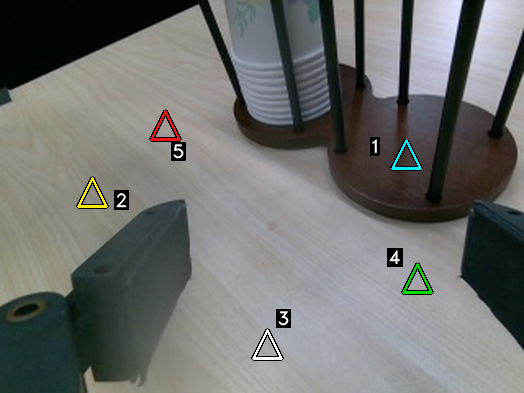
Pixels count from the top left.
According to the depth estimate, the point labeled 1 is 20.1 centimeters from the camera.
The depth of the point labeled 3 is 15.6 centimeters.
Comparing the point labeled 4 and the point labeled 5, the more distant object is the point labeled 5.
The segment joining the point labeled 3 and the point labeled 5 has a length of 21.1 centimeters.
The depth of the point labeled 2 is 26.3 centimeters.
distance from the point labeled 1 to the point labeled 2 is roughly 21.5 centimeters
